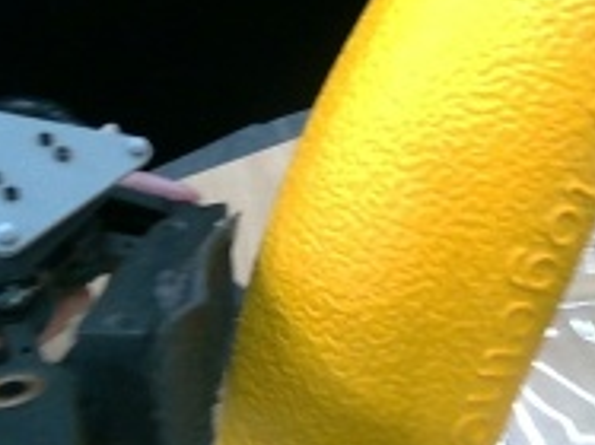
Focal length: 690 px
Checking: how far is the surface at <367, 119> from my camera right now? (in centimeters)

9 centimeters from the camera.

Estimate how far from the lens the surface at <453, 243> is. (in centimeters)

9 centimeters from the camera.

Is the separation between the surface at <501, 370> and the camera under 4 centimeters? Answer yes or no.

No

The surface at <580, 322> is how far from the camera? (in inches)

It's roughly 13 inches from the lens.

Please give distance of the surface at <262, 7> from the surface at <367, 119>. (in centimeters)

It's about 101 centimeters.

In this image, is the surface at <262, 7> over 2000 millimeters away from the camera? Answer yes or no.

No

